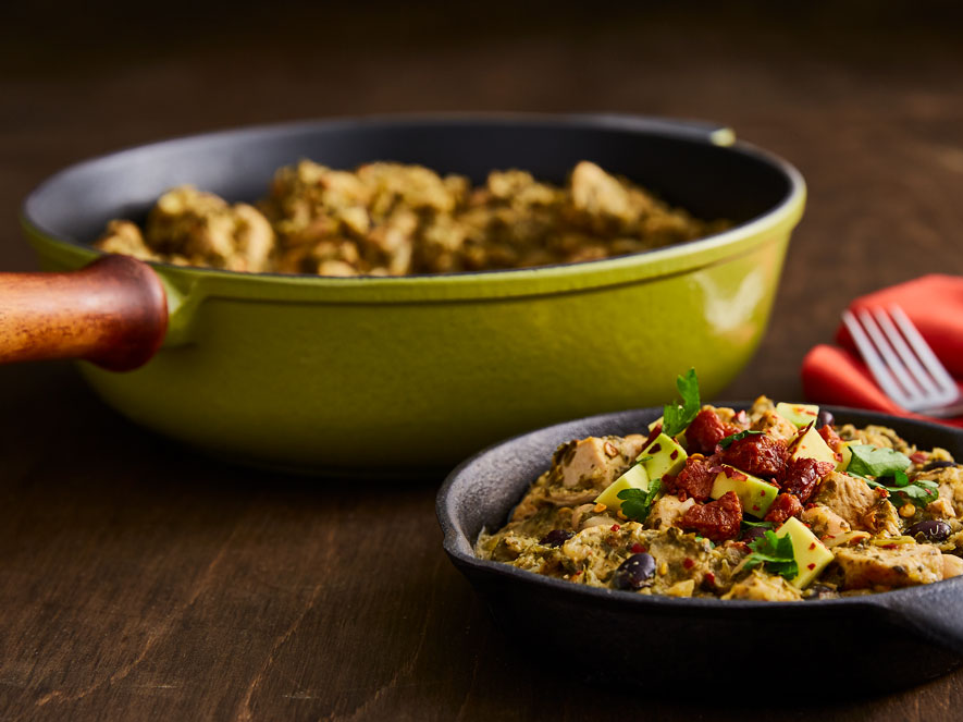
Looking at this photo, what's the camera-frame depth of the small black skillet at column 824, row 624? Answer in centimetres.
49.6cm
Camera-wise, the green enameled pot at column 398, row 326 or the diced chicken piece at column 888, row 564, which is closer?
the diced chicken piece
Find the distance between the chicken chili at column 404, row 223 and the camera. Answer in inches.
28.9in
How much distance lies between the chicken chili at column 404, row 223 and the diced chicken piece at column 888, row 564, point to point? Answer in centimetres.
29.1cm
